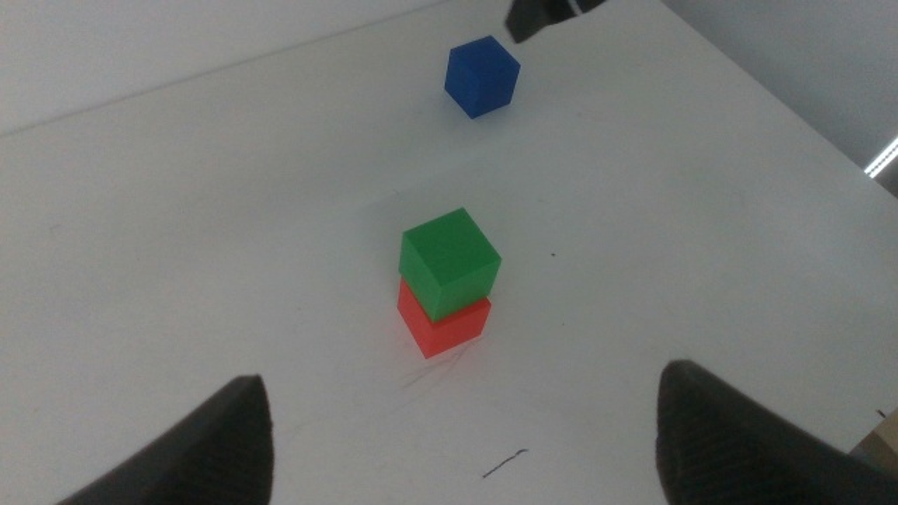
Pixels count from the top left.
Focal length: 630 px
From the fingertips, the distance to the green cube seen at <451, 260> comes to 0.319 meters.
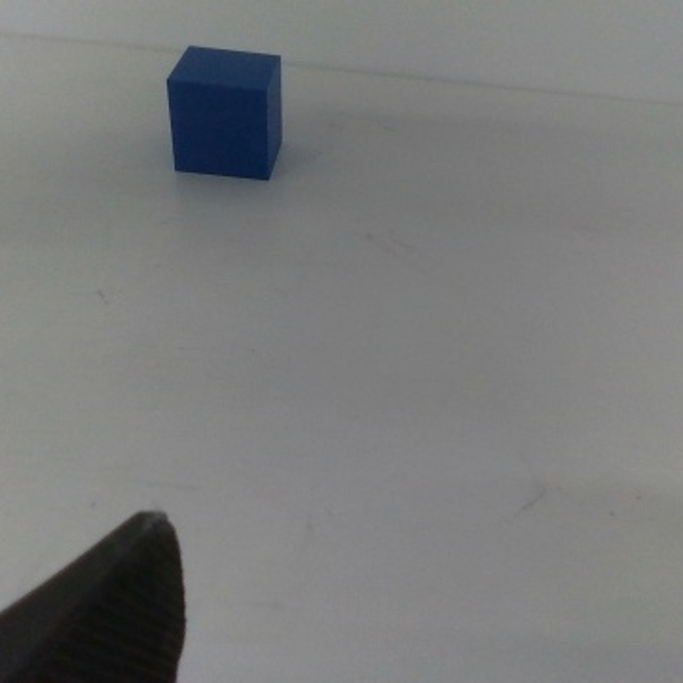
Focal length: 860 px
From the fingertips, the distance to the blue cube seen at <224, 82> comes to 0.375 meters.
